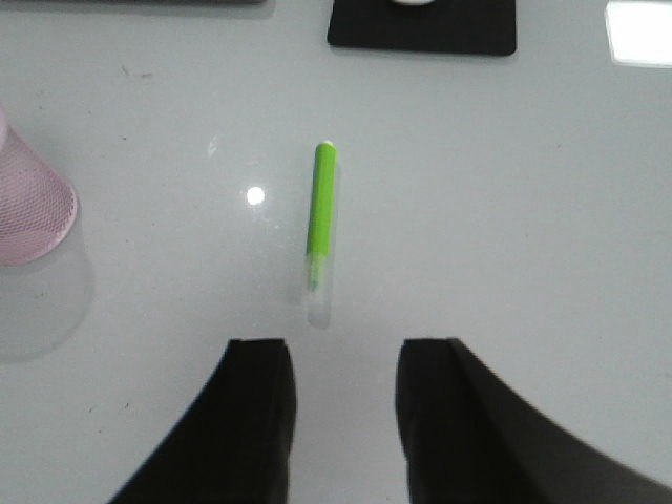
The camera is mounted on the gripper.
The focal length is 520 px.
Q: What distance is the spot at column 384, row 109 from the camera at? Report lengths in centimetres. Digits only.
A: 42.6
Q: Any idea how far the spot at column 475, row 97 is from the spot at column 384, row 109? Report lengths in centimetres. Digits only.
A: 7.5
Q: Could you estimate how far the spot at column 448, row 275 is from the camera? Report lengths in centimetres. Digits only.
A: 36.1
Q: Checking: how far is the spot at column 327, row 67 from the spot at column 39, row 441? Report lengths in centimetres. Digits only.
A: 35.1
Q: Which is the more faraway one, the spot at column 615, row 248 or the spot at column 475, row 97?
A: spot at column 475, row 97
